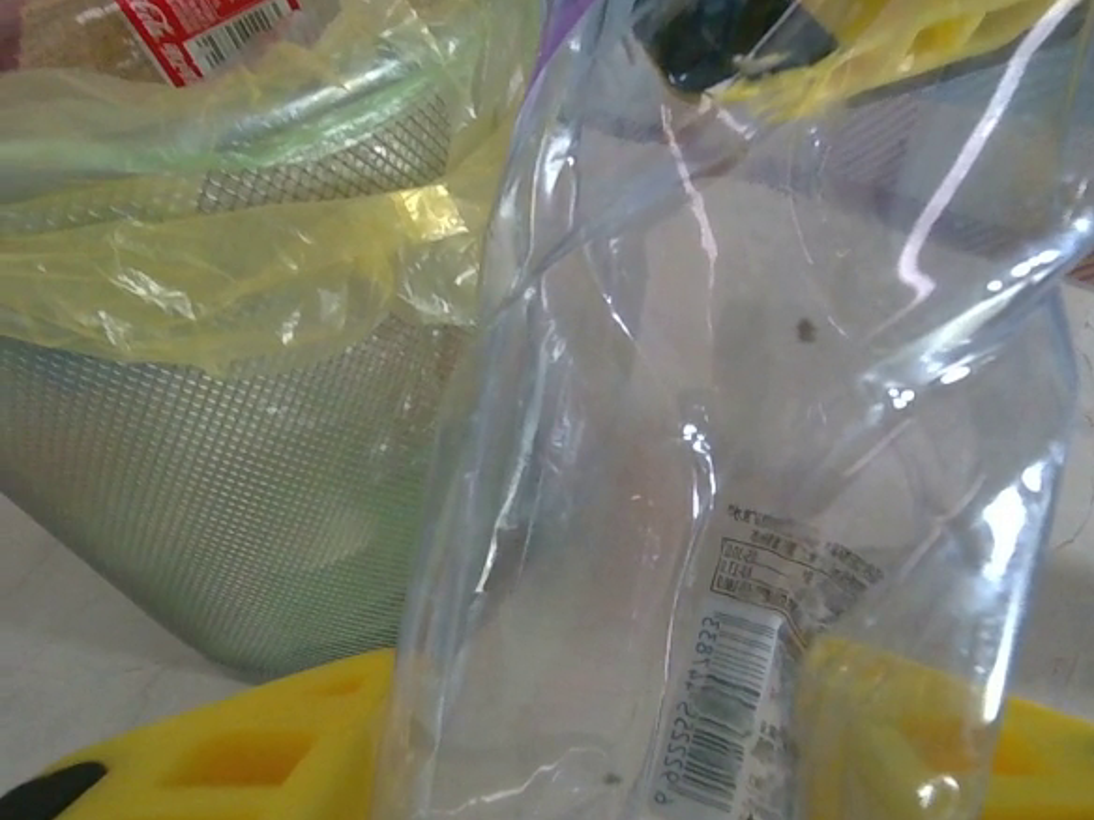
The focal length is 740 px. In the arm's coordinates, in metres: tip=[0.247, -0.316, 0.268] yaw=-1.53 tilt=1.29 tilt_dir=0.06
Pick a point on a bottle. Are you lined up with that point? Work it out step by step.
Bottle: pixel (188, 4)
Where the gripper would land if lowered straight down: below the picture
Gap right in the picture: about -0.113 m
Gap up in the picture: about 0.186 m
Picture right, in the arm's axes = (cos(yaw), sin(yaw)) = (cos(-1.53), sin(-1.53)) = (0.041, -0.999)
Picture up, in the arm's axes = (-sin(yaw), cos(yaw)) = (0.999, 0.041)
Move = gap right * picture right + gap up * picture up = -0.113 * (0.041, -0.999) + 0.186 * (0.999, 0.041) = (0.181, 0.121) m
Goal = tip + move = (0.247, -0.316) + (0.181, 0.121) = (0.428, -0.195) m
Length of the move = sqrt(0.181^2 + 0.121^2) = 0.218 m
Lined up (within 0.02 m)? 0.218 >= 0.02, so no
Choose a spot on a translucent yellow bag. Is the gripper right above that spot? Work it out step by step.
Translucent yellow bag: pixel (225, 289)
Where the gripper would land if lowered straight down: below the picture
Gap right in the picture: about -0.087 m
Gap up in the picture: about 0.102 m
Picture right, in the arm's axes = (cos(yaw), sin(yaw)) = (cos(-1.53), sin(-1.53)) = (0.041, -0.999)
Picture up, in the arm's axes = (-sin(yaw), cos(yaw)) = (0.999, 0.041)
Move = gap right * picture right + gap up * picture up = -0.087 * (0.041, -0.999) + 0.102 * (0.999, 0.041) = (0.098, 0.091) m
Goal = tip + move = (0.247, -0.316) + (0.098, 0.091) = (0.345, -0.225) m
Length of the move = sqrt(0.098^2 + 0.091^2) = 0.134 m
Lined up (within 0.02 m)? 0.134 >= 0.02, so no
